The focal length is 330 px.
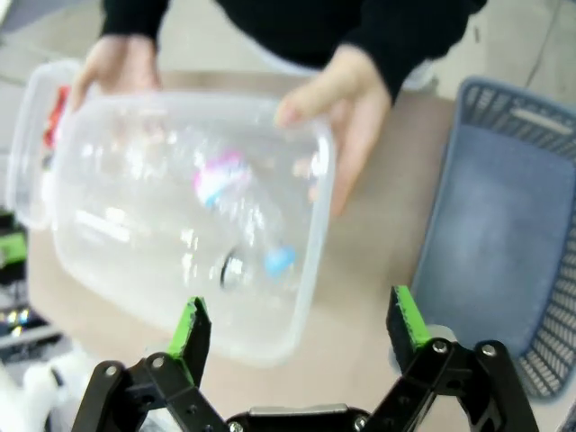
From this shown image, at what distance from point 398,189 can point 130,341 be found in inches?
20.75

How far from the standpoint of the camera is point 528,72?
1071 mm

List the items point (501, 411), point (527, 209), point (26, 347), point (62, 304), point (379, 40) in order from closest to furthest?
point (501, 411) → point (379, 40) → point (527, 209) → point (62, 304) → point (26, 347)

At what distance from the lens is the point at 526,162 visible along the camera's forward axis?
342mm

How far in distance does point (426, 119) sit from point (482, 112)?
8.6cm

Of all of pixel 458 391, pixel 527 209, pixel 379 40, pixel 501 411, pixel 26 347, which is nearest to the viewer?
pixel 501 411

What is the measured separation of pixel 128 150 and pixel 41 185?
0.439 meters

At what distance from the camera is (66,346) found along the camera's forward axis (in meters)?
1.467

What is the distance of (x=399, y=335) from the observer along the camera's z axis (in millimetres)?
116

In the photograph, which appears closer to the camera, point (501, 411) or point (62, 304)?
point (501, 411)

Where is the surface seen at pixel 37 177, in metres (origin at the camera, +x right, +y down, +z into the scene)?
(-0.559, -0.098, 0.557)

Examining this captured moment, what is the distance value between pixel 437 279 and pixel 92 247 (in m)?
0.414

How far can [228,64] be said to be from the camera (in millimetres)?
1441

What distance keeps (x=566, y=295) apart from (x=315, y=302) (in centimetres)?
33.6

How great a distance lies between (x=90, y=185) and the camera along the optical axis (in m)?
0.317

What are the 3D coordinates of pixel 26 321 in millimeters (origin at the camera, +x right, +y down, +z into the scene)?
(-1656, 619, 1482)

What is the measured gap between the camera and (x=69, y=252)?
0.307m

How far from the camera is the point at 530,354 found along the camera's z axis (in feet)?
1.083

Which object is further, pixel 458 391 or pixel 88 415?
pixel 458 391

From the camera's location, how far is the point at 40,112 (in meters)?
0.529

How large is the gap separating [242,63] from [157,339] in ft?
4.331

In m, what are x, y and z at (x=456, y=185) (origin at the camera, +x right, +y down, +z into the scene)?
(0.205, -0.046, 0.371)

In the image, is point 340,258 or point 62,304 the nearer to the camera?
point 340,258
